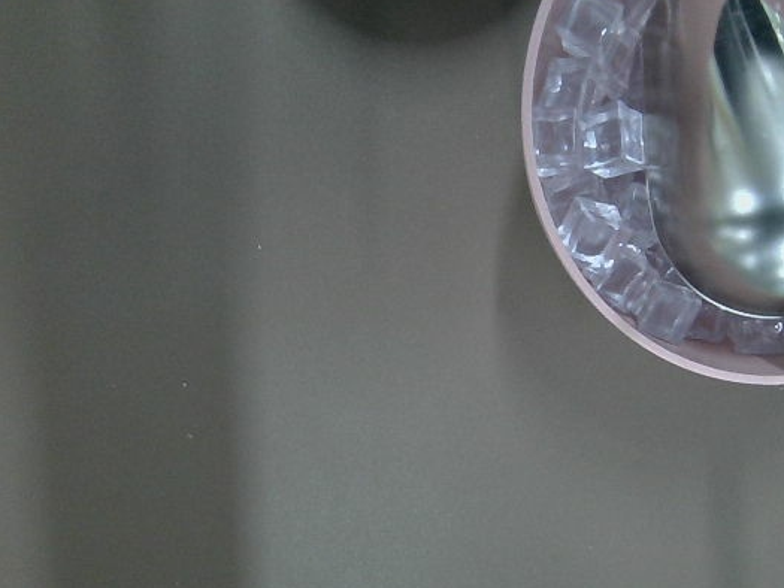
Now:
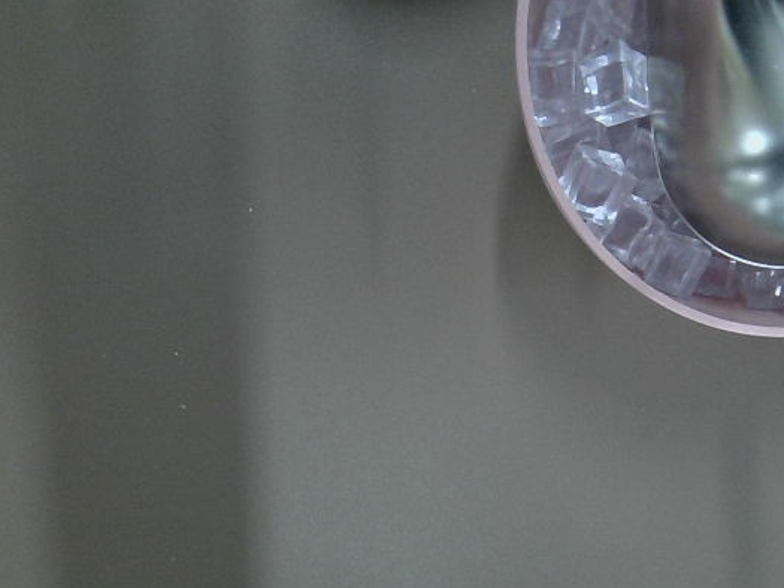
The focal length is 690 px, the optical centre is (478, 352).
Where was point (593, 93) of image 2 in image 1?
[592, 147]
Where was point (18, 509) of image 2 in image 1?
[26, 534]
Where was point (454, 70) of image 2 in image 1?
[458, 117]
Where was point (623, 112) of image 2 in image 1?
[620, 167]
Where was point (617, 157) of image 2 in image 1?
[613, 209]
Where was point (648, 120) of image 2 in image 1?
[644, 174]
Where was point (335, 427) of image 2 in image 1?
[337, 457]
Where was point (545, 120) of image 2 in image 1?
[546, 171]
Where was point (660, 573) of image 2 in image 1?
out of view
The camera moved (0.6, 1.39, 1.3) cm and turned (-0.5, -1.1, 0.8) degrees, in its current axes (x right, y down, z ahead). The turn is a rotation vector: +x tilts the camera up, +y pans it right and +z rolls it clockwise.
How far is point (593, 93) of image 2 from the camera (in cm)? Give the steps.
Match in image 1: (592, 147)
Lens distortion: small
Without the rotation = (592, 147) rotated by (0.5, 1.1, -0.8) degrees = (603, 138)
Parallax in y = 138 - 93 = 45 px
Pixels from centre = 138 - 352 = -214 px
Depth = (focal length * move down - pixels from centre * move ahead) / parallax = (690 * 1.39 - (-214) * 1.3) / 45 = (959.1 - (-278.2)) / 45 = 1237.3 / 45 = 27.5 cm
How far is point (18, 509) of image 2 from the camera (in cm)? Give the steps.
Match in image 1: (26, 534)
Lens distortion: small
Without the rotation = (26, 534) rotated by (0.5, 1.1, -0.8) degrees = (48, 532)
Parallax in x = 48 - 18 = 30 px
Pixels from centre = 48 - 478 = -430 px
Depth = (focal length * move right - pixels from centre * move ahead) / parallax = (690 * 0.6 - (-430) * 1.3) / 30 = (414 - (-559)) / 30 = 973 / 30 = 32.4 cm
